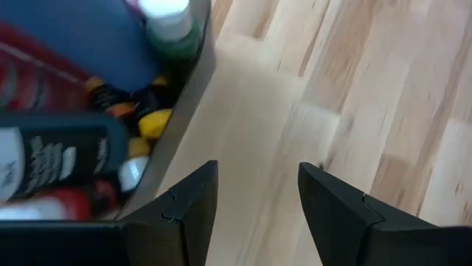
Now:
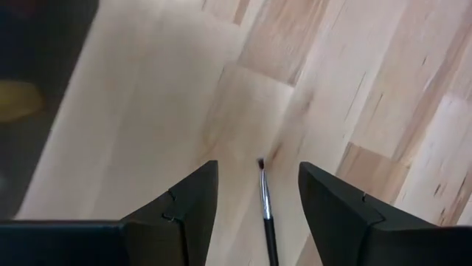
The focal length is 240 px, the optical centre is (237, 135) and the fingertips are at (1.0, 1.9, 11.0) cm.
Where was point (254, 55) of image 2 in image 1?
[312, 95]
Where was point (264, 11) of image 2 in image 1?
[318, 65]
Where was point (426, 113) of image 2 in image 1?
[437, 131]
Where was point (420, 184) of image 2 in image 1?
[442, 183]
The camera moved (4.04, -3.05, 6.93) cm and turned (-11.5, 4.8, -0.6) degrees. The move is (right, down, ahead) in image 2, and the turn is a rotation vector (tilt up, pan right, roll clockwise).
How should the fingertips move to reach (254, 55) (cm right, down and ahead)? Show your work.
In image 1: (312, 95)
Lens distortion: small
Without the rotation = (312, 95) rotated by (11.5, -4.8, 0.6) degrees = (295, 45)
Shift in x = 295 − 254 = 41 px
Pixels from centre = 295 − 237 = 58 px
Depth = (focal length × move right − pixels from centre × move ahead) ÷ shift = (240 × 4.04 − 58 × 6.93) ÷ 41 = (969.6 − 401.94) ÷ 41 = 567.66 ÷ 41 = 13.8 cm
Right of the camera = (x − centre x) × depth ÷ focal length = (254 − 237) × 13.8 ÷ 240 = 1.0 cm
Down from the camera = (y − centre y) × depth ÷ focal length = (55 − 135) × 13.8 ÷ 240 = -4.6 cm
Offset = (right, down, depth) − fingertips = (1.0, -4.6, 13.8) − (1.0, 1.9, 11.0) = (0.0, -6.5, 2.8) cm
Between the fingers? no
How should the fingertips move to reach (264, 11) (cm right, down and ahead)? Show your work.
In image 1: (318, 65)
Lens distortion: small
Without the rotation = (318, 65) rotated by (11.5, -4.8, 0.6) degrees = (303, 12)
Shift in x = 303 − 264 = 39 px
Pixels from centre = 303 − 237 = 66 px
Depth = (focal length × move right − pixels from centre × move ahead) ÷ shift = (240 × 4.04 − 66 × 6.93) ÷ 39 = (969.6 − 457.38) ÷ 39 = 512.22 ÷ 39 = 13.1 cm
Right of the camera = (x − centre x) × depth ÷ focal length = (264 − 237) × 13.1 ÷ 240 = 1.5 cm
Down from the camera = (y − centre y) × depth ÷ focal length = (11 − 135) × 13.1 ÷ 240 = -6.8 cm
Offset = (right, down, depth) − fingertips = (1.5, -6.8, 13.1) − (1.0, 1.9, 11.0) = (0.5, -8.7, 2.1) cm
Between the fingers? no
